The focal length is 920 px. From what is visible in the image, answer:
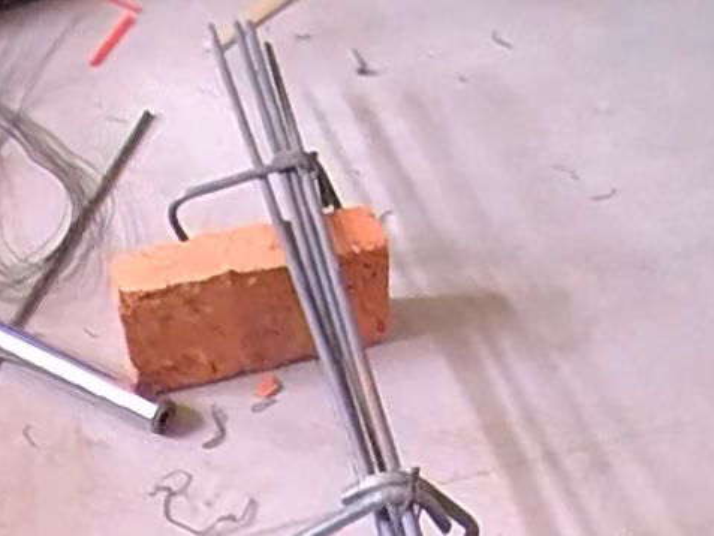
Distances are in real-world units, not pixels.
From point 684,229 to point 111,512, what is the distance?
20.16 inches

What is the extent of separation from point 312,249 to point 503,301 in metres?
0.17

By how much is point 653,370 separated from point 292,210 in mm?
287

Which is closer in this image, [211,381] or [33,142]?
[211,381]

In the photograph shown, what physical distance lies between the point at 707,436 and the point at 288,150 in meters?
0.36

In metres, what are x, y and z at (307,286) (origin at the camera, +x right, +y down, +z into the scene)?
(-0.033, 0.013, 0.616)

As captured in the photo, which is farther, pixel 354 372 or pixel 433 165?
pixel 433 165

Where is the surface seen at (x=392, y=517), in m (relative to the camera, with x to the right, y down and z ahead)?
(0.018, 0.124, 0.458)

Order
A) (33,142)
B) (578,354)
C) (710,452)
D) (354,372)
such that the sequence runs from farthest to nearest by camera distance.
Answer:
(33,142) > (578,354) > (710,452) > (354,372)

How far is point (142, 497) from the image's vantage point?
1.994 feet

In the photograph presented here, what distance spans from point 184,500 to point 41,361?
0.16 m

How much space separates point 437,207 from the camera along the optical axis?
2.742ft

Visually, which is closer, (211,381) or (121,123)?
(211,381)

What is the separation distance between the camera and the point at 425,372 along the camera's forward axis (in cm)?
69.0

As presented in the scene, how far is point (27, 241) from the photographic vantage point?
0.78m

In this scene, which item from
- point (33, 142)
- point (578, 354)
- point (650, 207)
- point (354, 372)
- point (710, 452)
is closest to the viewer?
point (354, 372)

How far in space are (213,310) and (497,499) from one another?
0.23 meters

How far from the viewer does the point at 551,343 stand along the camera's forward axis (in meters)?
0.69

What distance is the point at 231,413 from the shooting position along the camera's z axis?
66.0 centimetres

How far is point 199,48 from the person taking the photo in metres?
0.98

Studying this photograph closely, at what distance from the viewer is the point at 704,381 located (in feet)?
2.17

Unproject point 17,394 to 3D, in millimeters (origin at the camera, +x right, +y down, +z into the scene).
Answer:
(-248, 92, 662)

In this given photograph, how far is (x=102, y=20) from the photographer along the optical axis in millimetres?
1007
